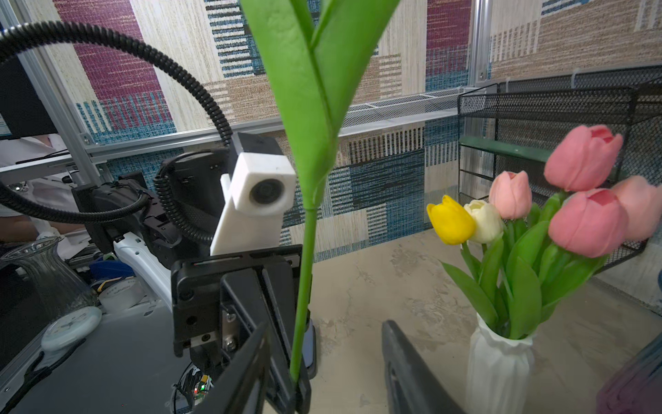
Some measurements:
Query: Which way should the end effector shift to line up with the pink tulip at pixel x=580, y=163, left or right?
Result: Right.
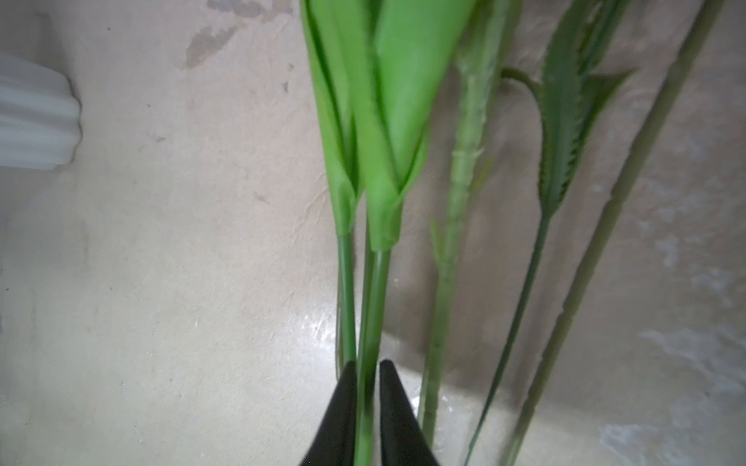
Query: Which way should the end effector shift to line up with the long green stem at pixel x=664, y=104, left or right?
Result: Right.
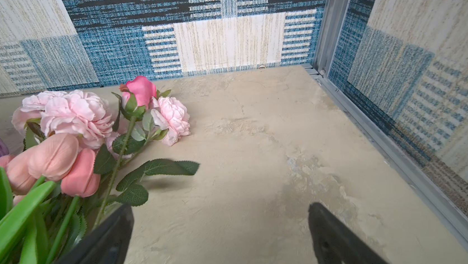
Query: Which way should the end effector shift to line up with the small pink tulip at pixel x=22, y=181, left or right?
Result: Left.
